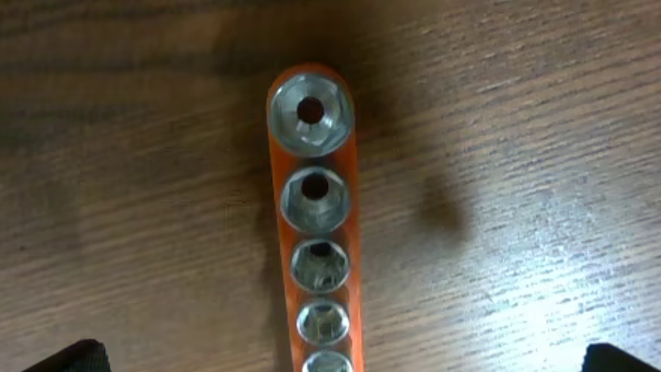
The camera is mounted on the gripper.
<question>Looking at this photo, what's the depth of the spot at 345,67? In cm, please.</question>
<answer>About 10.9 cm.</answer>
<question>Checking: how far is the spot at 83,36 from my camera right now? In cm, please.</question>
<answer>About 10.6 cm.</answer>
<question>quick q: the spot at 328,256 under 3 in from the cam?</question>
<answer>No.</answer>
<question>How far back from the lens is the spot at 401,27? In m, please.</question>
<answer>About 0.108 m.</answer>
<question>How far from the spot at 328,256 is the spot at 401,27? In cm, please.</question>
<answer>About 5.2 cm.</answer>
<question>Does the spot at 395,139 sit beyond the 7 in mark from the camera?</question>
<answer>No.</answer>
